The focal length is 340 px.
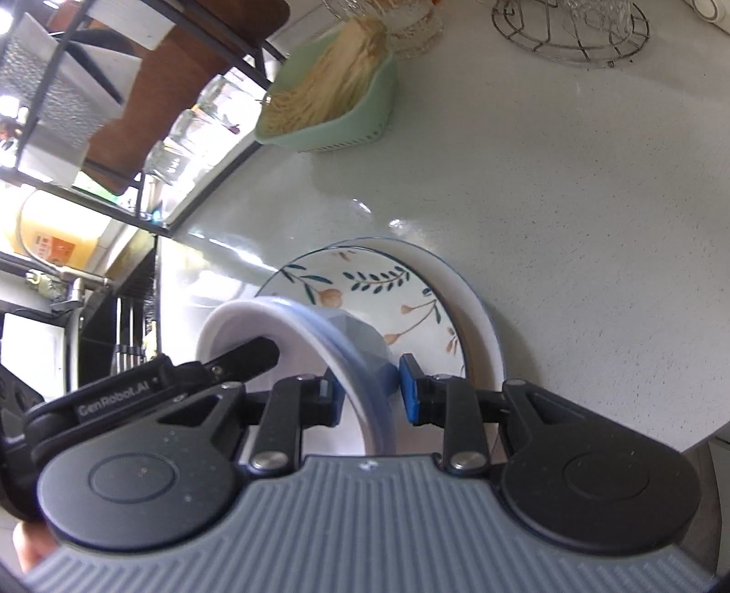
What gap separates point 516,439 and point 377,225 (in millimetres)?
222

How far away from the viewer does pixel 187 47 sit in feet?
0.961

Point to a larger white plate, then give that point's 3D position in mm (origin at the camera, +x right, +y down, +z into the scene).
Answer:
(479, 319), at (61, 20, 180)

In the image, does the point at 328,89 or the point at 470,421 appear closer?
the point at 470,421

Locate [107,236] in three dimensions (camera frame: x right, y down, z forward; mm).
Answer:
(-653, -114, 647)

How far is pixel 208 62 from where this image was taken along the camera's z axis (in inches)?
12.79

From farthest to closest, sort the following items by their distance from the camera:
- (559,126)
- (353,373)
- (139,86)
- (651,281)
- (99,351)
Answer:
(99,351)
(139,86)
(559,126)
(651,281)
(353,373)

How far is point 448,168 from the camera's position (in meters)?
0.251

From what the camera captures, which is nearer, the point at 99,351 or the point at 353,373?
the point at 353,373

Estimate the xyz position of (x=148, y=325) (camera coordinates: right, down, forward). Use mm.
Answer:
(-433, 83, 552)

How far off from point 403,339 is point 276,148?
0.287 meters

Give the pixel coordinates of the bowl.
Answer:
(292, 329)

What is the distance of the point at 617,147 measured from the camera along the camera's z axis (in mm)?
183

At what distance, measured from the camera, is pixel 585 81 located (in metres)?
0.202

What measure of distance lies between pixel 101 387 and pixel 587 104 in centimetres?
35.4

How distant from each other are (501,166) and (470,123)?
51 millimetres

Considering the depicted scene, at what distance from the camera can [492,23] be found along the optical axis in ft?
0.850

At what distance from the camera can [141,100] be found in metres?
0.325

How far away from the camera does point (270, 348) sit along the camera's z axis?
0.168m
